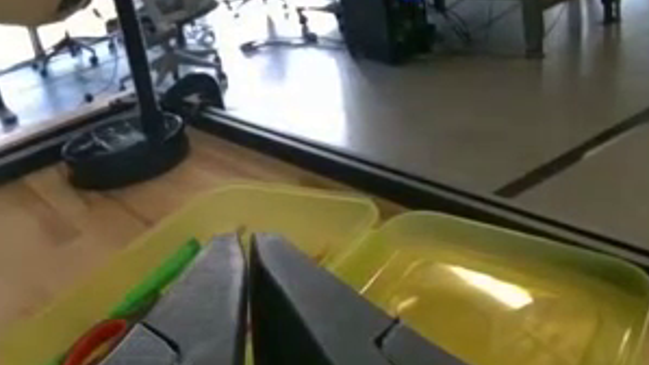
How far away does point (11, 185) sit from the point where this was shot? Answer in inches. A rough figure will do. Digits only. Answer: 28
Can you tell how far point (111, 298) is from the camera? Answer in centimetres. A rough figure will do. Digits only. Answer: 44
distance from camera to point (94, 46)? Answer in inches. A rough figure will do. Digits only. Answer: 196
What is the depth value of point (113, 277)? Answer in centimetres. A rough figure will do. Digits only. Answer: 44
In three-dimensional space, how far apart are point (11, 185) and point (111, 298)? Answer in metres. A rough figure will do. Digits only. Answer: 0.33
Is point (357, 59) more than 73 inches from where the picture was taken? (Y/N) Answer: Y
